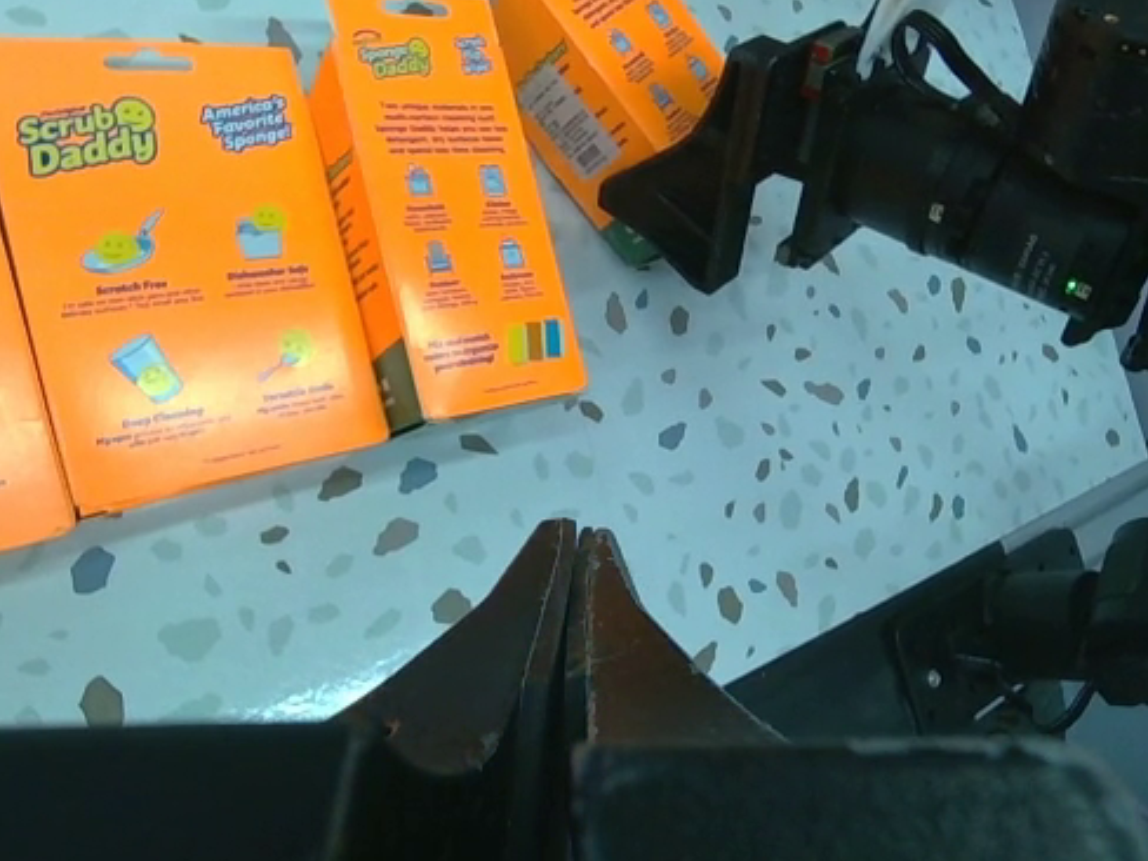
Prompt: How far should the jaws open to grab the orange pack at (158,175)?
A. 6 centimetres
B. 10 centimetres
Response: B

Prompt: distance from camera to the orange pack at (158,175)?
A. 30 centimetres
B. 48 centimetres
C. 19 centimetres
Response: A

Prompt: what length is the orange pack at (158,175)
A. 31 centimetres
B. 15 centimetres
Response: B

